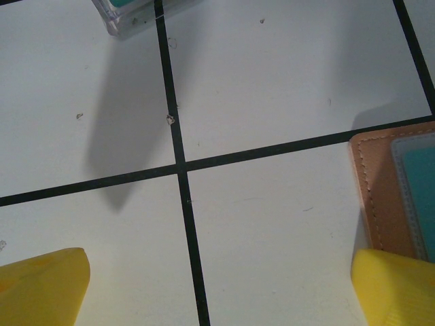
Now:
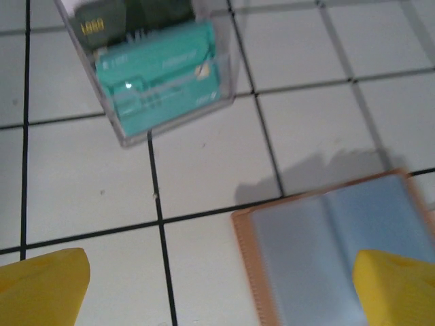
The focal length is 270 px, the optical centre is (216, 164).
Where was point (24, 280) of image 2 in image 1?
on the gripper
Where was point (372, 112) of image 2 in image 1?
out of view
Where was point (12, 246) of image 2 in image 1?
out of view
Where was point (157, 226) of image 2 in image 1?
[174, 175]
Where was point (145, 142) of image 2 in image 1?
[151, 23]
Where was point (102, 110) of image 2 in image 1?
out of view
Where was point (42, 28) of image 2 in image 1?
out of view
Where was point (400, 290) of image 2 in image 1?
on the gripper
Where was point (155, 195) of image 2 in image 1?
[170, 119]
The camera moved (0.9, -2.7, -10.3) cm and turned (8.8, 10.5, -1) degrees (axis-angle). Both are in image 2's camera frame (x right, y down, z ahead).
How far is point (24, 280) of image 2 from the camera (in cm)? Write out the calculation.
Match in image 1: it moves with the camera, so can't triangulate
Depth by eye ≈ 6.9 cm
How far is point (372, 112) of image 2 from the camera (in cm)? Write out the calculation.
Match in image 1: out of view, so can't triangulate
Depth by eye ≈ 25.0 cm
